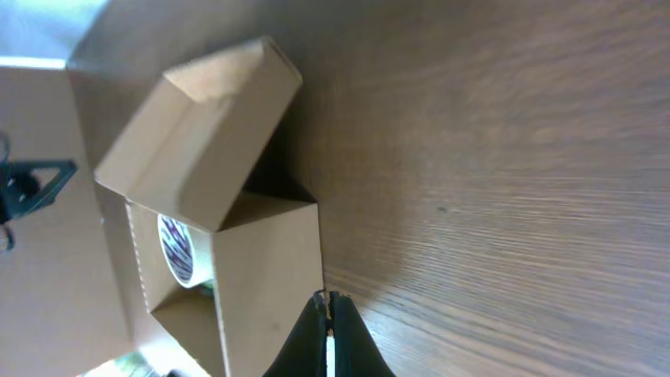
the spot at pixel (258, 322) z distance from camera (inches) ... 10.4
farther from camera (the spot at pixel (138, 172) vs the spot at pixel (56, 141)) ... spot at pixel (56, 141)
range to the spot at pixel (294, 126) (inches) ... 11.8
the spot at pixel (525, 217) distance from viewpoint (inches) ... 7.2
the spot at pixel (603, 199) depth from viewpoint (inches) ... 6.2
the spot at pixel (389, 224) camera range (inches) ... 9.7
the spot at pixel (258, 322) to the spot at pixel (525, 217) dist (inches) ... 8.0
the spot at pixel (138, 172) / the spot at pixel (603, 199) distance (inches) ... 14.8
